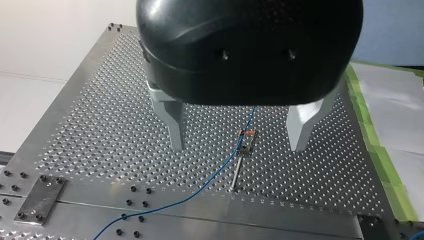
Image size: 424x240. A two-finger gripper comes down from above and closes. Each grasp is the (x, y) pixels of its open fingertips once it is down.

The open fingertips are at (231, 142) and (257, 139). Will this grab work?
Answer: Yes

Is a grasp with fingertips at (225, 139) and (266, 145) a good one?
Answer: Yes

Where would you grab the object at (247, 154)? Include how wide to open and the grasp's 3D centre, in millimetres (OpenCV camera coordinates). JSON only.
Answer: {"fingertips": [[234, 143], [257, 147]], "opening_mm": 42, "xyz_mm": [54, 28, 536]}

